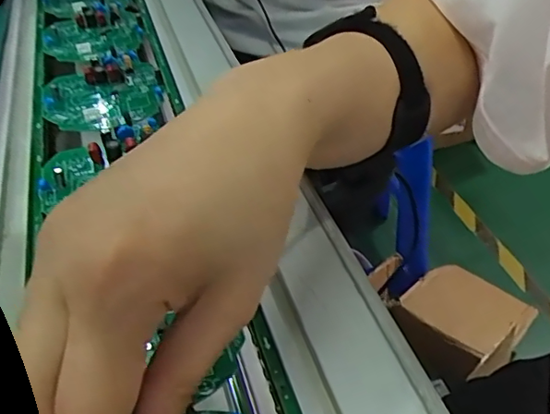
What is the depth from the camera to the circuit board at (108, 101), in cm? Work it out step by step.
Edges: (41, 112), (162, 91)
Actual size across the view ≈ 8.3 cm
Size in pixels = √((162 - 41)² + (112 - 91)²) = 123 px
Focal length ≈ 550 px
Depth = focal length · actual size / size in pixels = 550 · 8.3 / 123 = 37.1 cm
